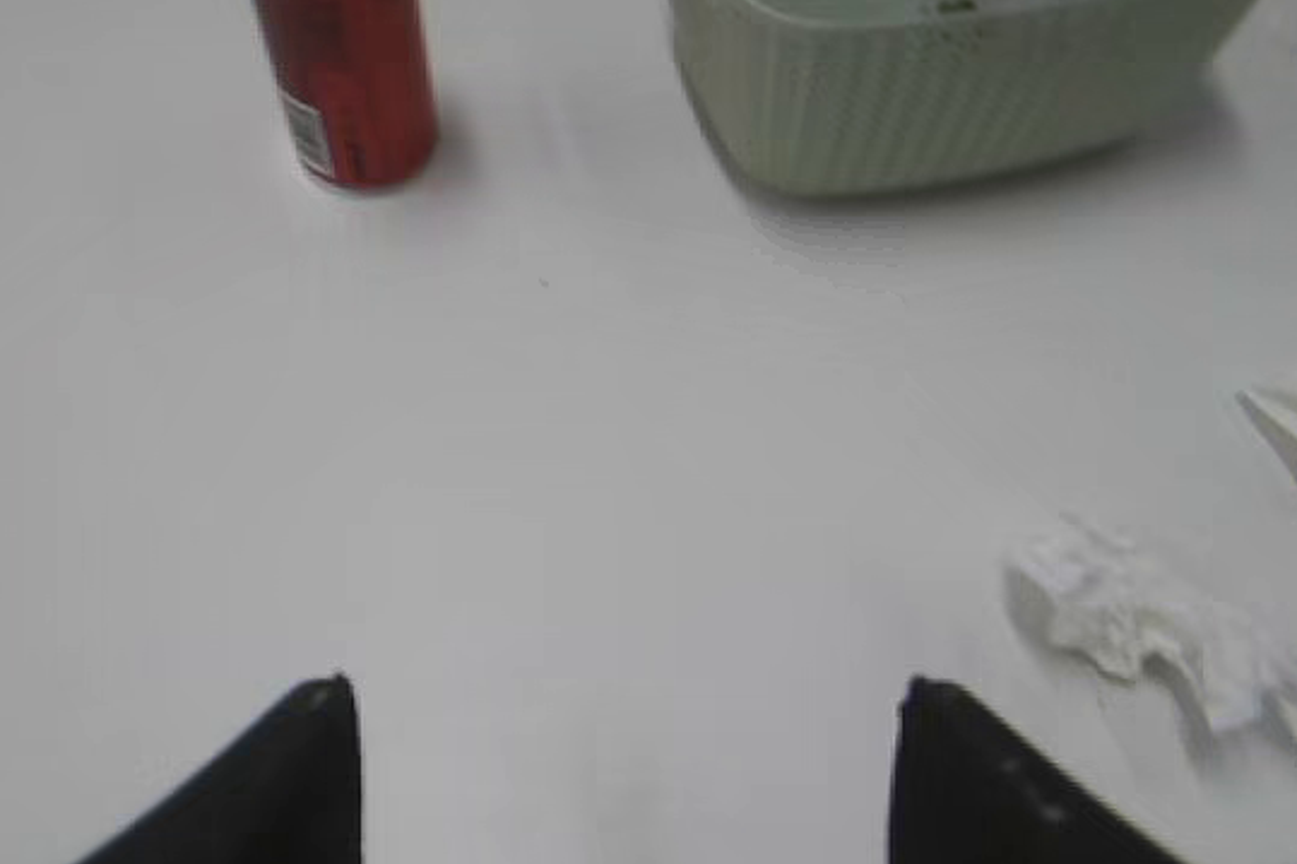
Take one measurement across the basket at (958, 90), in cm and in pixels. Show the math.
Real size ≈ 18.6 cm
Edges: (677, 51), (1213, 51)
Size in pixels = 1213 − 677 = 536 px
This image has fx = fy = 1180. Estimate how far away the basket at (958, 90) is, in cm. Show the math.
Depth = focal length × real size / size in pixels = 1180 × 18.6 / 536 = 40.9 cm
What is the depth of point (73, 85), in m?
0.50
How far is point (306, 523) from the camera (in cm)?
39.0
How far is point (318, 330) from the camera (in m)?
0.43
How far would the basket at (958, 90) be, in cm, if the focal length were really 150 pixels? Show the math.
Depth = focal length × real size / size in pixels = 150 × 18.6 / 536 = 5.2 cm
